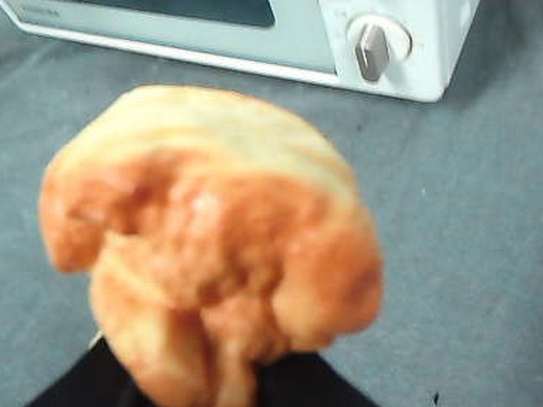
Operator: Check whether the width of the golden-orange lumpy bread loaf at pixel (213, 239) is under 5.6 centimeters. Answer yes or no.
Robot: yes
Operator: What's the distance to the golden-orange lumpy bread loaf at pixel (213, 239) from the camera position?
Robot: 7.9 centimeters
